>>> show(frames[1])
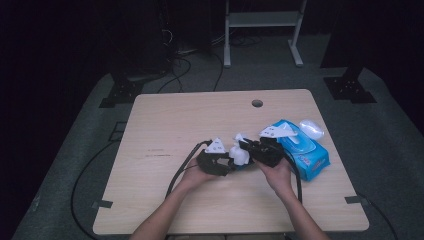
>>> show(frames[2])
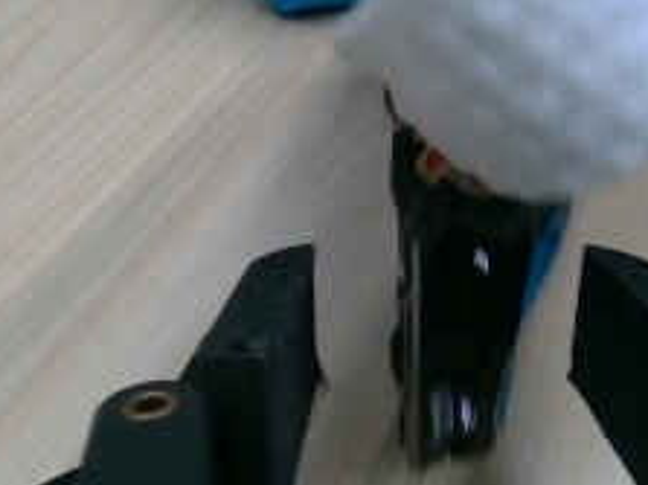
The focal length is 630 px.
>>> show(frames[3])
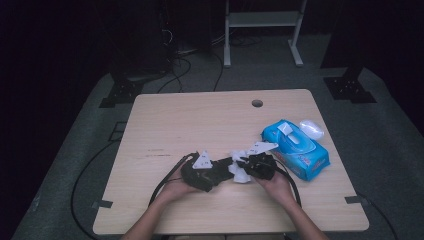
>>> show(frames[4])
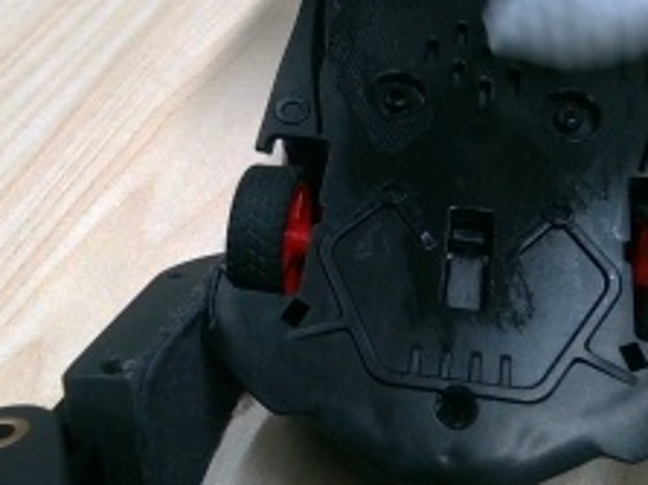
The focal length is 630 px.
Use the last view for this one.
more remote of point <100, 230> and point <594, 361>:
Point <100, 230>
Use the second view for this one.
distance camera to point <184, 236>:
16.6 cm
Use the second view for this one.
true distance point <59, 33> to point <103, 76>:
3.0 cm
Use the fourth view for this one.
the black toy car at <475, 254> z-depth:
7.7 cm
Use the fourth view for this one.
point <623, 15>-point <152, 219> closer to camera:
Point <623, 15>
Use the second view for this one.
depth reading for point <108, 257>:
16.3 cm
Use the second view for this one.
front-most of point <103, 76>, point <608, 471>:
Point <608, 471>
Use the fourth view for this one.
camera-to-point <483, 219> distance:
7.8 cm
